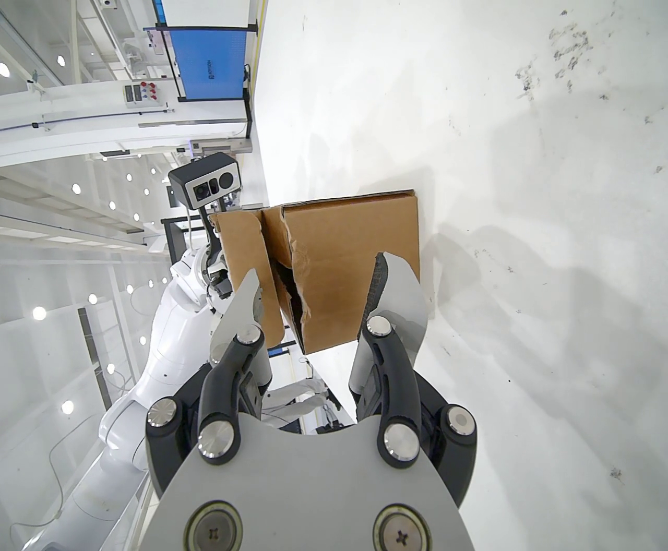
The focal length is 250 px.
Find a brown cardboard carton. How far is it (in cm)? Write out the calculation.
Location: (311, 253)
Endpoints: (312, 201), (332, 346)
Size in the image = √((332 - 312)² + (346 - 201)²) = 146 px
Physical size ≈ 8.0 cm
Distance = focal length × physical size / size in the image = 250 × 8.0 / 146 = 13.7 cm
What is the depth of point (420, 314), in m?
0.096
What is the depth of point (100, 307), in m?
4.392
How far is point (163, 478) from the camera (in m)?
0.061
